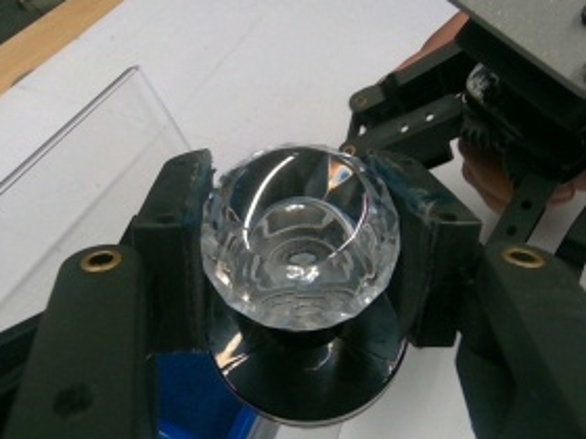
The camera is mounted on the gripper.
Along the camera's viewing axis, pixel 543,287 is 7.2 cm out.
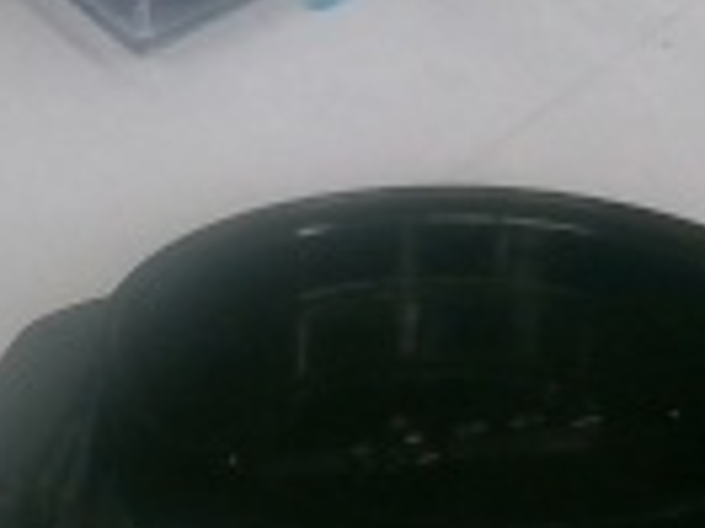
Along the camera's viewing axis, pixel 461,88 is 21.7 cm out.
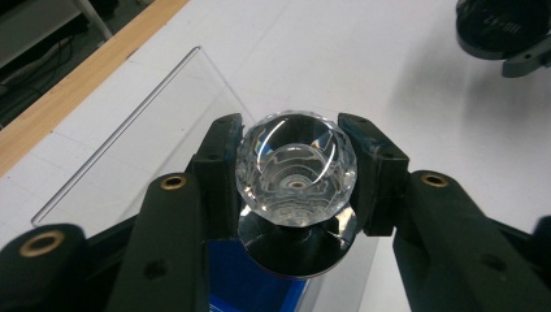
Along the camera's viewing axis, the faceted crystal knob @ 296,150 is 10.2 cm out.
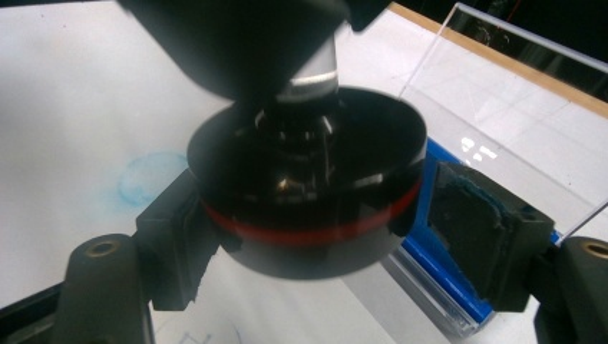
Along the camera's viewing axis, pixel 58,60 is 26.5 cm out.
